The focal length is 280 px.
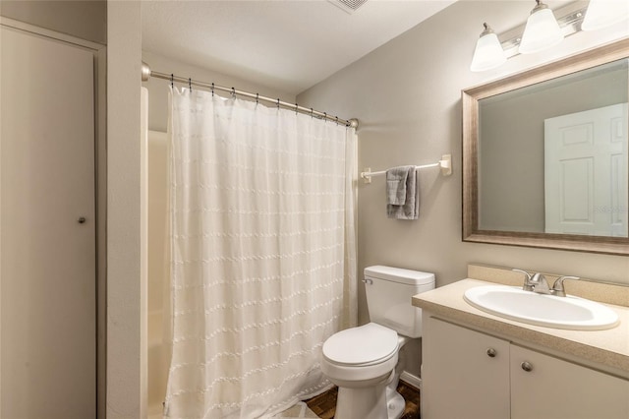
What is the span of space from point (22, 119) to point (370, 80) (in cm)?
204

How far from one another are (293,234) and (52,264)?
1200 millimetres

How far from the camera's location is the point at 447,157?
1.68 m

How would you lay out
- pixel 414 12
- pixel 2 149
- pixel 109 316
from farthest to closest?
pixel 414 12 > pixel 2 149 > pixel 109 316

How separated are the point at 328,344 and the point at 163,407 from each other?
104 centimetres

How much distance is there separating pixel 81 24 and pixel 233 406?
2.14m

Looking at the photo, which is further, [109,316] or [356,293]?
[356,293]

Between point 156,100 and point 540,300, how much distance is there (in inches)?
105

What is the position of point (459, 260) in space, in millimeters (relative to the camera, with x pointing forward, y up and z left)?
(1638, -300, -860)

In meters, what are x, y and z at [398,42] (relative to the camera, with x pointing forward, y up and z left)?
(1.96, 1.18, -0.60)

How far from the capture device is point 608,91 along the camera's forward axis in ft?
3.82

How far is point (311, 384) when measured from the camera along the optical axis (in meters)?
1.91

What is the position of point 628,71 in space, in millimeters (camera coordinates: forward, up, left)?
(1114, 557, -1267)

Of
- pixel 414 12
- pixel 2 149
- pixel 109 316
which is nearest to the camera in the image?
pixel 109 316

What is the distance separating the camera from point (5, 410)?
1099 millimetres

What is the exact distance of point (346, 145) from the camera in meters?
2.24

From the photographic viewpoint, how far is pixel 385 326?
179cm

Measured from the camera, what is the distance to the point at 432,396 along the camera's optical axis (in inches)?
49.0

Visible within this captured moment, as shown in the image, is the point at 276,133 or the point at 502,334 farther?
the point at 276,133

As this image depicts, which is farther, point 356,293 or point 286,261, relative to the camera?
point 356,293

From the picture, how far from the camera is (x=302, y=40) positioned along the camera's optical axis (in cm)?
200

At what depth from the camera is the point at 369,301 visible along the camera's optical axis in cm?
188

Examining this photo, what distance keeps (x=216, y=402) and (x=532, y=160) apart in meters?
2.13
